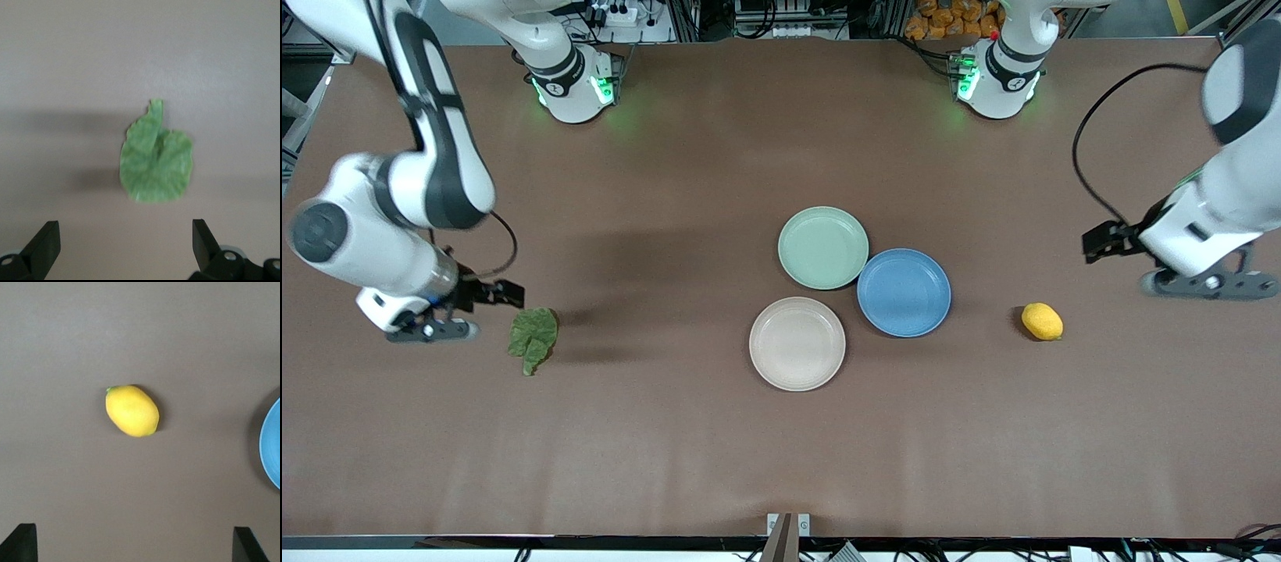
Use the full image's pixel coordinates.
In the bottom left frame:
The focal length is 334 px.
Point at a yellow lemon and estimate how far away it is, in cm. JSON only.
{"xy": [133, 411], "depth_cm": 46.2}
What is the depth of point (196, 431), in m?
0.519
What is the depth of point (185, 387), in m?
0.506
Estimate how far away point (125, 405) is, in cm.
46.3
